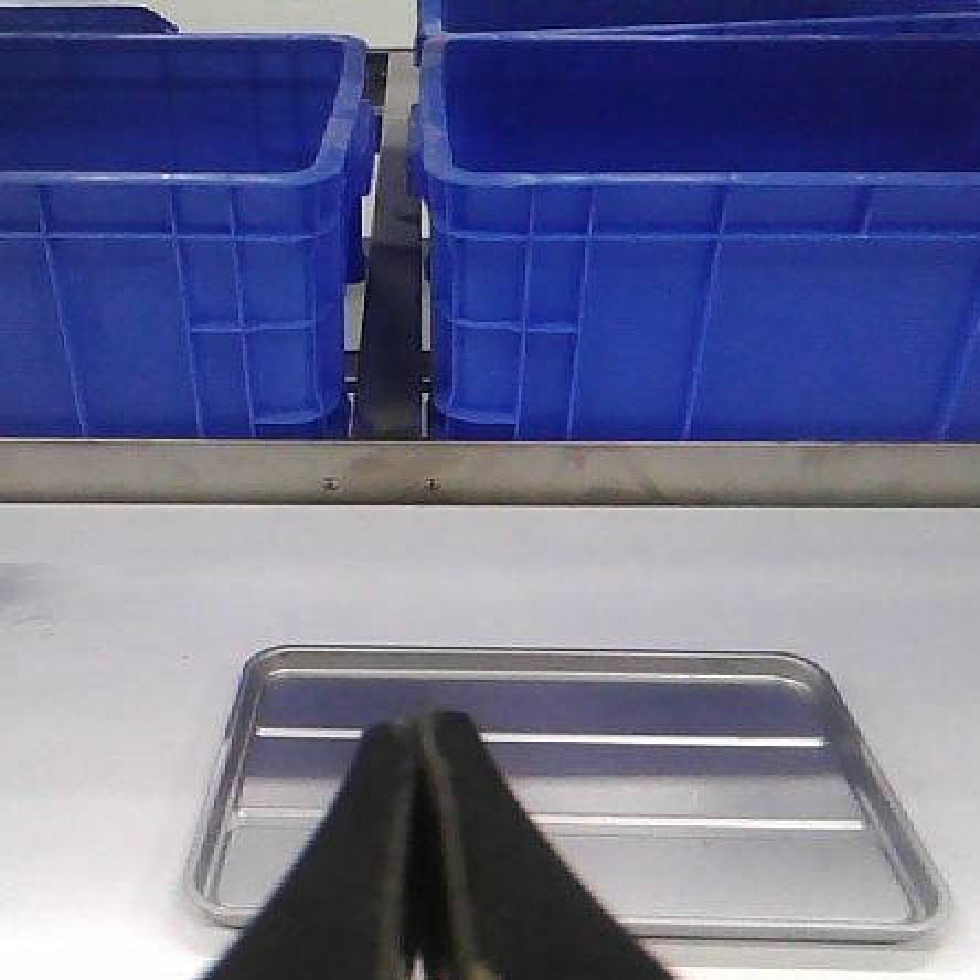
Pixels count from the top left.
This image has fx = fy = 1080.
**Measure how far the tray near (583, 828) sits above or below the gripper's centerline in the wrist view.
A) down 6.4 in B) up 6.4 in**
A) down 6.4 in

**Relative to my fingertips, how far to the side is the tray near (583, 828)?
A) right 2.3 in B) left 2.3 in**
A) right 2.3 in

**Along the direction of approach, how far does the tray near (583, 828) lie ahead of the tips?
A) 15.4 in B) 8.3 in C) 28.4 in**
B) 8.3 in

